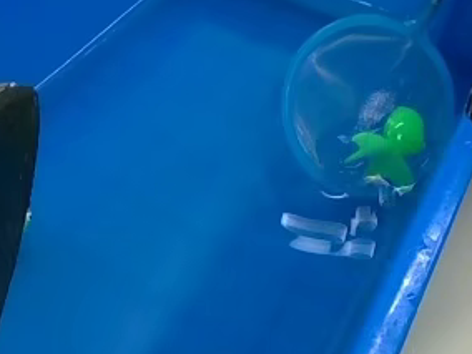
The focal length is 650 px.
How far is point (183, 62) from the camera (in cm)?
31.5
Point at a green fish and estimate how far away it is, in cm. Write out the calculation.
Position in the image: (401, 138)
Opposite edges: (357, 134), (421, 152)
Size in the image = √((421 − 357)² + (152 − 134)²) = 66 px
Actual size ≈ 2.5 cm
Distance from the camera = focal length × actual size / size in the image = 650 × 2.5 / 66 = 24.6 cm
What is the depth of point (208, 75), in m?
0.307
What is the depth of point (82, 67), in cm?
30.7
